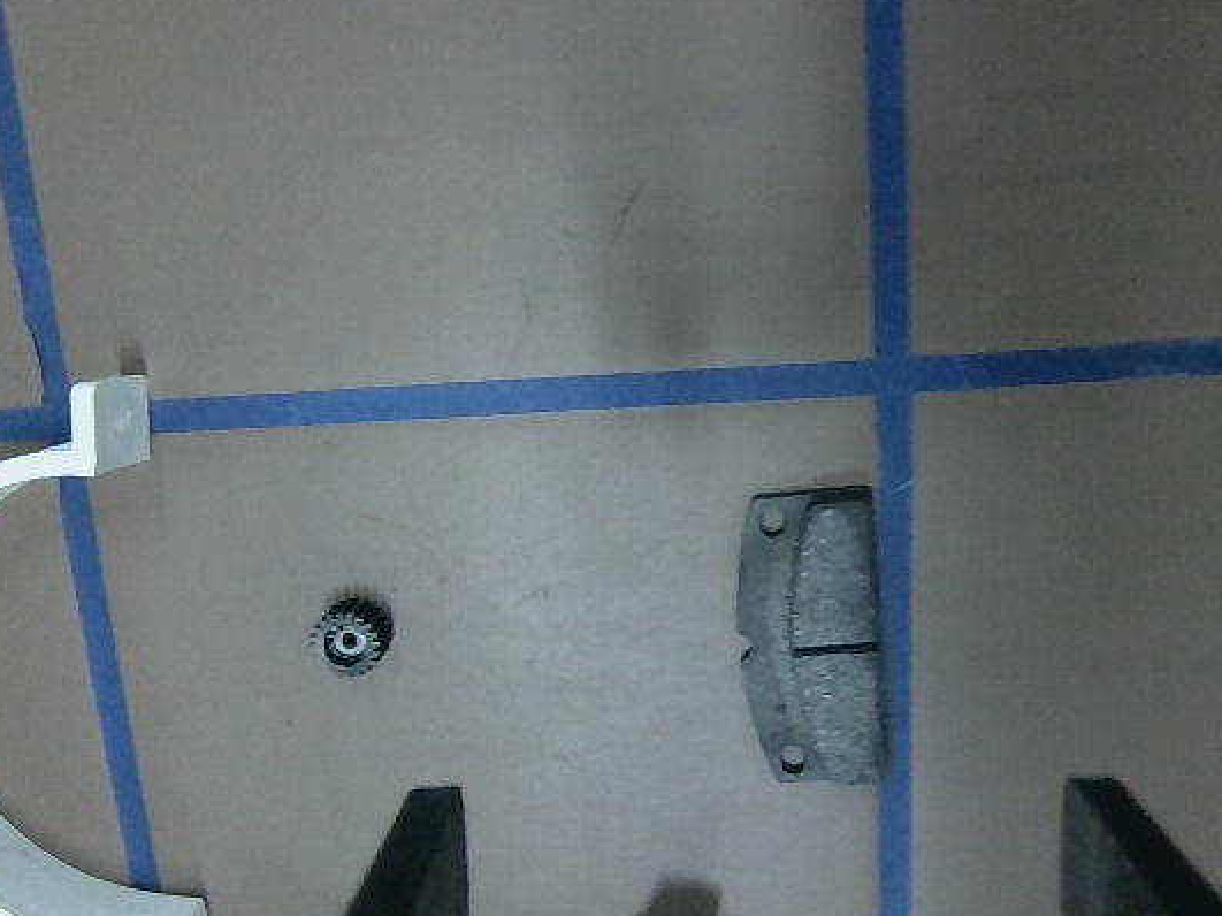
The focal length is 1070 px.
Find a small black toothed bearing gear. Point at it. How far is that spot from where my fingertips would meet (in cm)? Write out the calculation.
Where the fingertips would meet: at (758, 812), depth ≈ 16.0 cm
Small black toothed bearing gear: at (350, 634), depth ≈ 33.0 cm
Forward = object depth − fingertip depth = 33.0 − 16.0 = 17.0 cm
Right of the fingertips ≈ -11.3 cm
Down from the fingertips ≈ 0.6 cm
Straight-line distance = √(forward² + right² + down²) = √(17.0² + (-11.3)² + 0.6²) = 20.4 cm
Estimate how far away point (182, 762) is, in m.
0.34
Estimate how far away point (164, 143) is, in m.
0.30
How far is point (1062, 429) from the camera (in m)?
0.30
